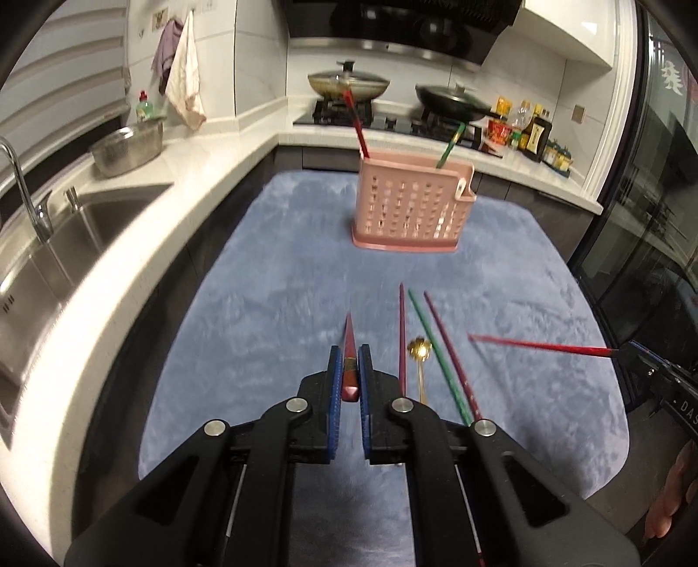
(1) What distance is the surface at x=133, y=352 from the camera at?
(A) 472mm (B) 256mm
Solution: B
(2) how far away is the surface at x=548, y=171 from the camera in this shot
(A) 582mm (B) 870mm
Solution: B
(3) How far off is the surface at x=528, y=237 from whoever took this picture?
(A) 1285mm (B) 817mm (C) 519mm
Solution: C
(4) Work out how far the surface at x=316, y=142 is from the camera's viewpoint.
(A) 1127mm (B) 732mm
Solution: B
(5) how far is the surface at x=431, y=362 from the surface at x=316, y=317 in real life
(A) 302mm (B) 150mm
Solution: B
